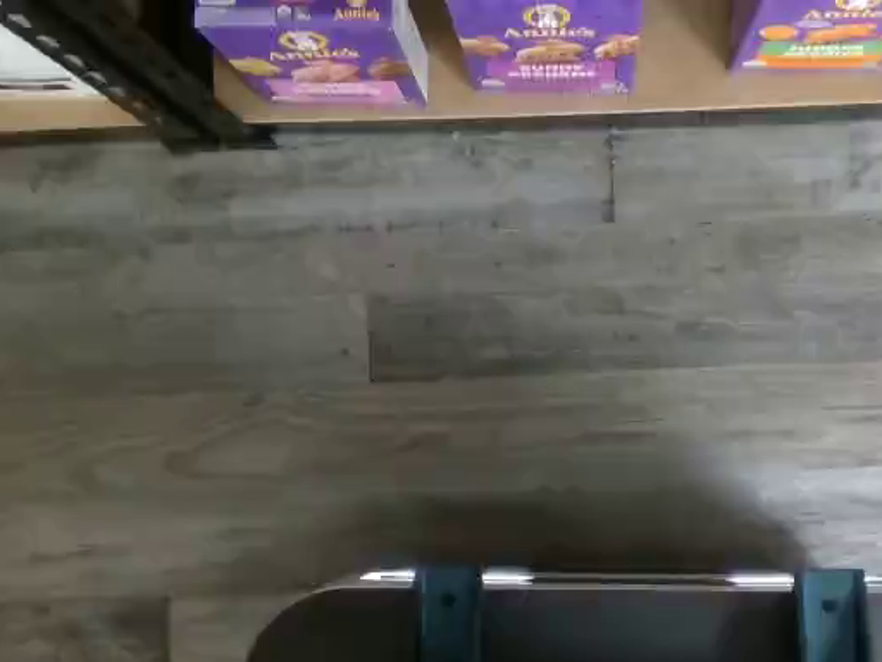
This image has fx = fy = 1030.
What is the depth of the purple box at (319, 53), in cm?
76.0
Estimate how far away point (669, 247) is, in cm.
98.7
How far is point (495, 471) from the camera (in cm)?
98.8
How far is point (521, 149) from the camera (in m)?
0.992
